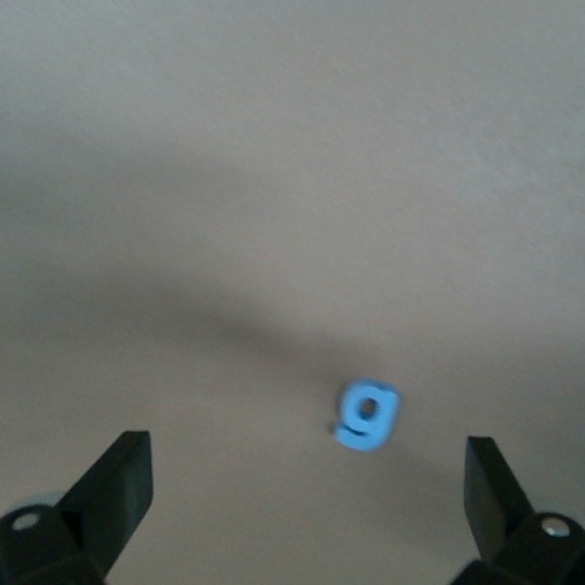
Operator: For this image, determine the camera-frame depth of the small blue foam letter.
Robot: about 25.7 cm
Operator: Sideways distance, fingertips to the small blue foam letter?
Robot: 2.2 cm to the right
